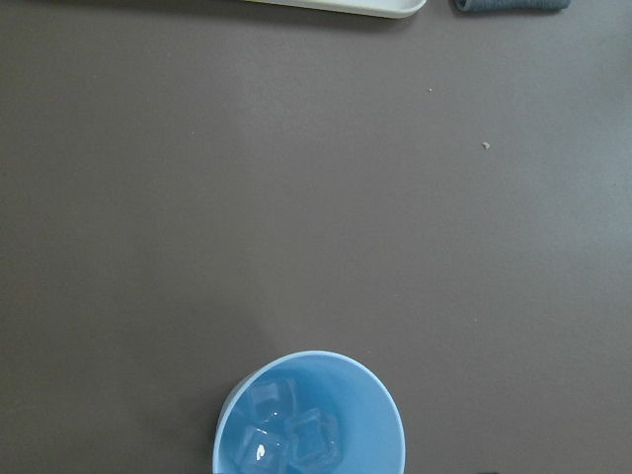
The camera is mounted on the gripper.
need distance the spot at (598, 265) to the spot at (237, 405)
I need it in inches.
11.4 in.
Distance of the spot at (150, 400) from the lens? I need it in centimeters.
23.6 cm.
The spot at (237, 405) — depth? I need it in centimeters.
24.2 cm.
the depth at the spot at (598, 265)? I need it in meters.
0.352 m.
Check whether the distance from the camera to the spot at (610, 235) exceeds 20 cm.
Yes.
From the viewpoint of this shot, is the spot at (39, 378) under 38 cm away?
Yes.
